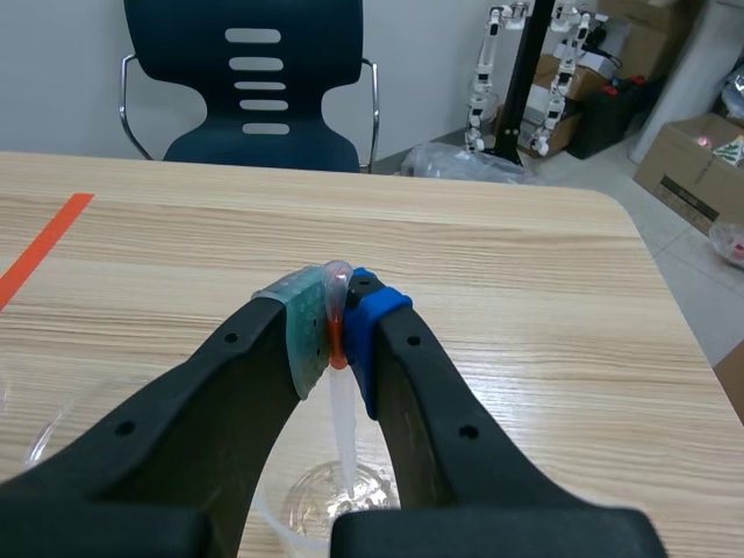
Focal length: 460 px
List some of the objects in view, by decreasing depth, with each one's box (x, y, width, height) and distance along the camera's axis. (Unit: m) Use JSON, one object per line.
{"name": "cardboard box", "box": [517, 107, 64, 51], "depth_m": 1.787}
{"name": "cardboard box", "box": [599, 0, 102, 80], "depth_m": 1.705}
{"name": "cardboard box", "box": [532, 55, 75, 46], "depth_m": 1.701}
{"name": "clear plastic bag", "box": [401, 143, 143, 42], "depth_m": 1.578}
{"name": "cardboard box", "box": [635, 114, 109, 120], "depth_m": 1.564}
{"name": "dark blue chair", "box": [120, 0, 259, 172], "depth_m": 0.958}
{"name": "clear plastic cup", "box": [24, 375, 128, 93], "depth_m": 0.282}
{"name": "clear plastic cup", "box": [252, 372, 147, 186], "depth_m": 0.255}

